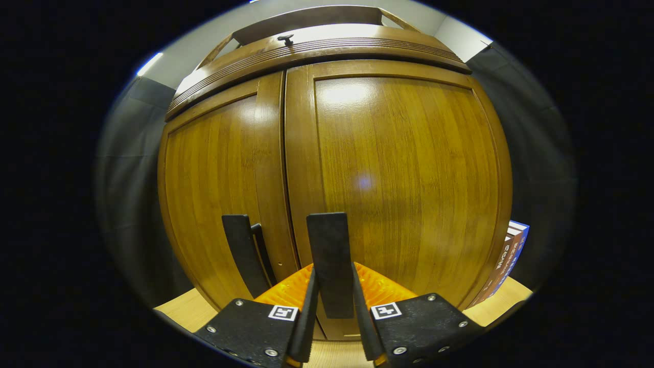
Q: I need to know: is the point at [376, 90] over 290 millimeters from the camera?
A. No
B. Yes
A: A
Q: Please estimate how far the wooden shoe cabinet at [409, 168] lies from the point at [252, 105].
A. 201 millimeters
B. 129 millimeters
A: A
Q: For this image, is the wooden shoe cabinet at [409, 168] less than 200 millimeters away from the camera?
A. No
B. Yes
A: B
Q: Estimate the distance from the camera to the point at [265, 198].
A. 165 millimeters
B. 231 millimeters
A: A
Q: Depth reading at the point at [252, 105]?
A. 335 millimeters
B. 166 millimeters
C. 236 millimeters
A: B
